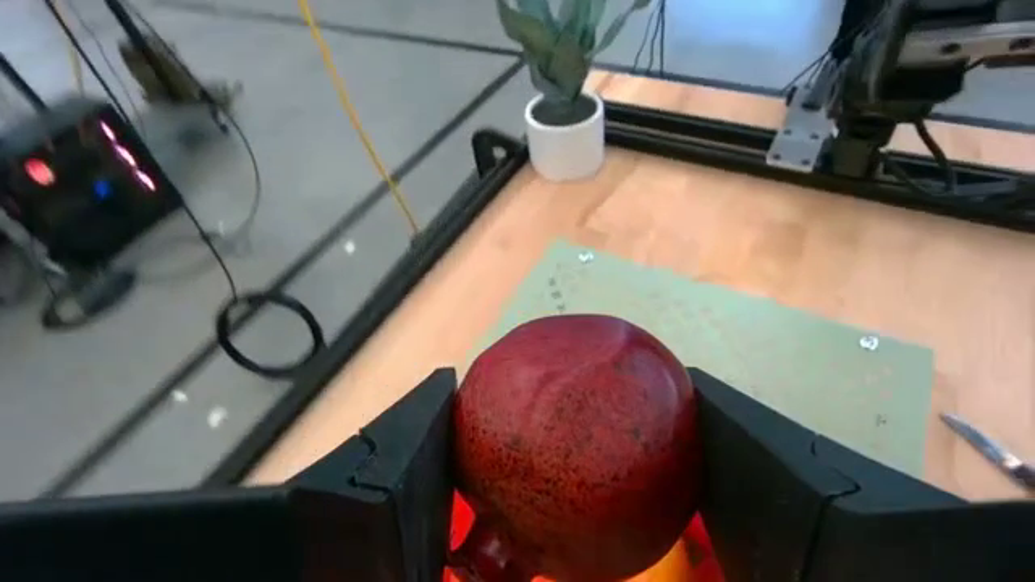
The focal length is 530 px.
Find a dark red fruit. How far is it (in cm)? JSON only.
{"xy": [576, 447], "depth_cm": 8.2}
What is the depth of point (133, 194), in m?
2.188
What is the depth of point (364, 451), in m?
0.070
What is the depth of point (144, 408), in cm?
167.5
